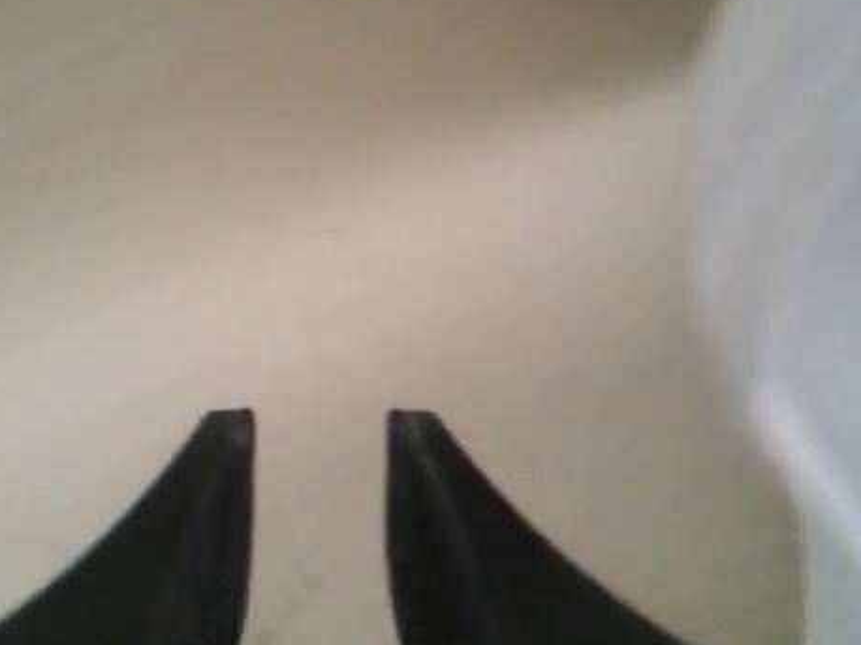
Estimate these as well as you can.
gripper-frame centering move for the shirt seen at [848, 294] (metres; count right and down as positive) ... +0.132, +0.025
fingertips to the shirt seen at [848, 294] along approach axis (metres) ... 0.113
